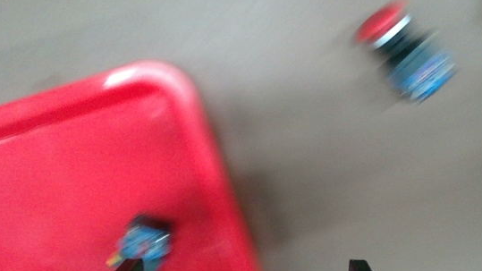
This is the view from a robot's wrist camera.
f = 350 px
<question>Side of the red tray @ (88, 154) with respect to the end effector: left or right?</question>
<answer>Left.</answer>
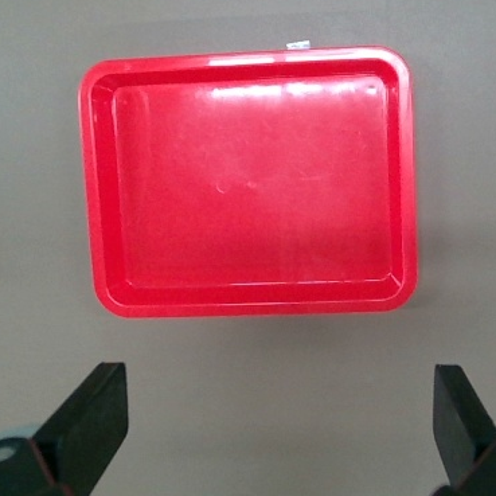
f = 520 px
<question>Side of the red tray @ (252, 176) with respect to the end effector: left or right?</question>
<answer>Left.</answer>
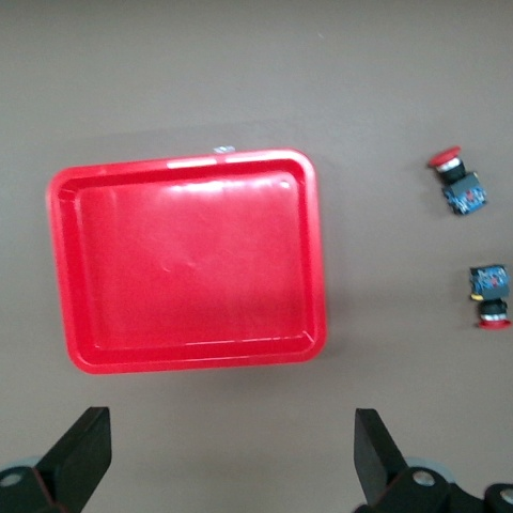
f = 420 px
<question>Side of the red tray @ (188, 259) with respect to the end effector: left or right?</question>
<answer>Left.</answer>
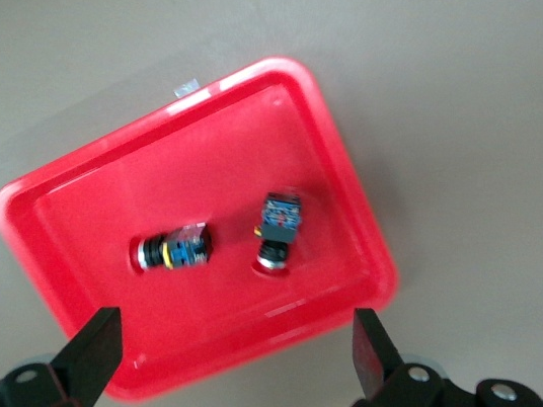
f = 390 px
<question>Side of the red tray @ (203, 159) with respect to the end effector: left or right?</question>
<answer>Left.</answer>
